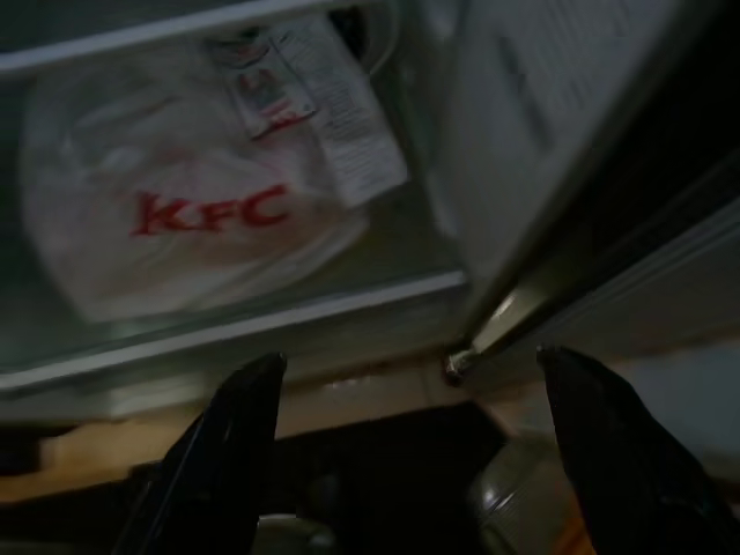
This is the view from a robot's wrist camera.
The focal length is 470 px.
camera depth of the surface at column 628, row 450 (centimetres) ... 7.4
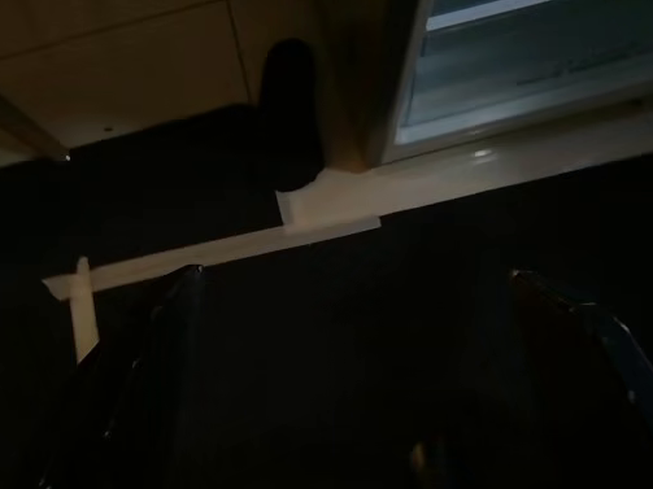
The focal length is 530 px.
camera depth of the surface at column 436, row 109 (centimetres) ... 59.6
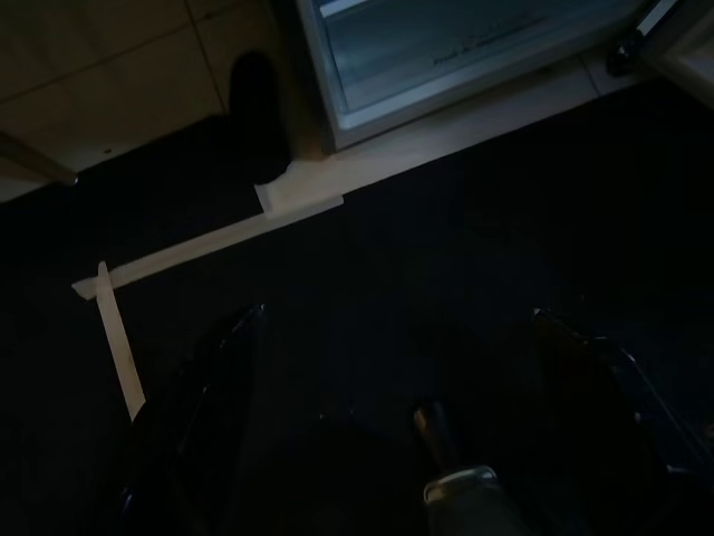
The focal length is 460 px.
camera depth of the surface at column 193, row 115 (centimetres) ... 70.9
